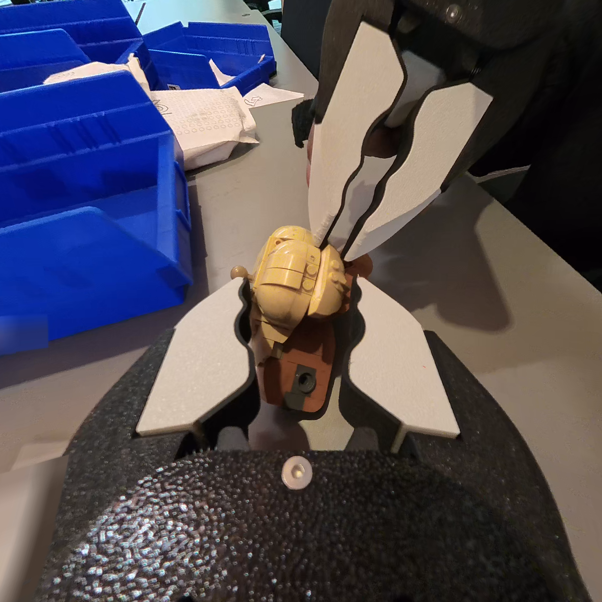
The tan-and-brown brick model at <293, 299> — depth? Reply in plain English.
12.1 cm or so.
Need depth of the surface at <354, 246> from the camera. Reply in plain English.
Roughly 13.0 cm.
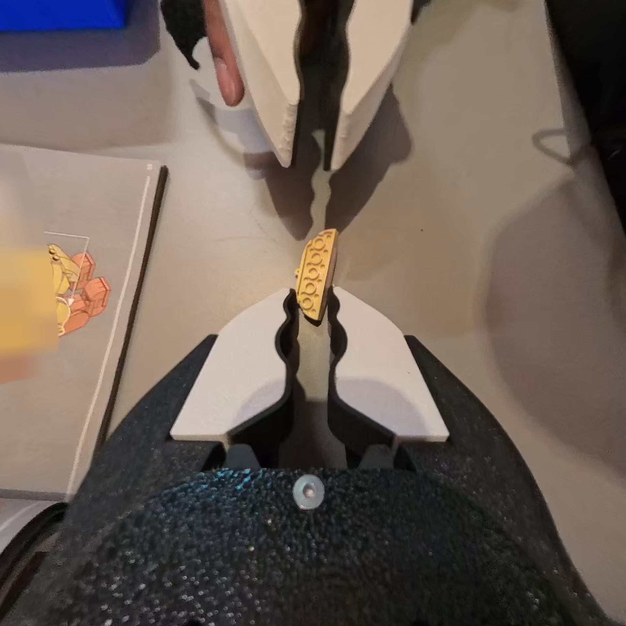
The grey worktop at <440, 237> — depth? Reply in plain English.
16.1 cm or so.
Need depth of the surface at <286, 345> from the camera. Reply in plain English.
Roughly 10.5 cm.
